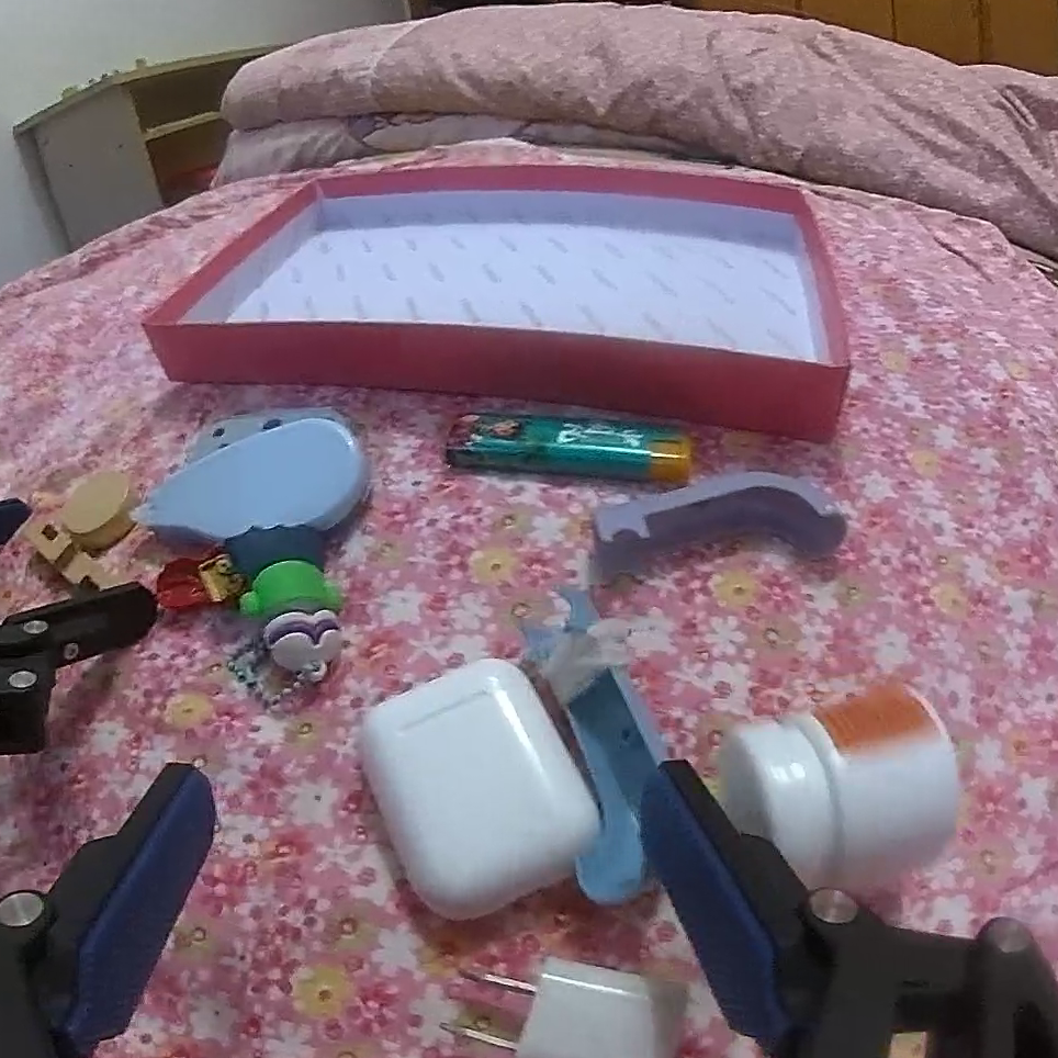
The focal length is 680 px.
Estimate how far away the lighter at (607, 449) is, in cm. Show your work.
Physical size ≈ 7.8 cm
Endpoints: (449, 437), (695, 456)
Size in the image = √((695 - 449)² + (456 - 437)²) = 247 px
Depth = focal length · physical size / size in the image = 680 · 7.8 / 247 = 21.5 cm
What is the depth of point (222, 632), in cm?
19.6
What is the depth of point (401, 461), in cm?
22.4
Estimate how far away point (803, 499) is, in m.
0.166
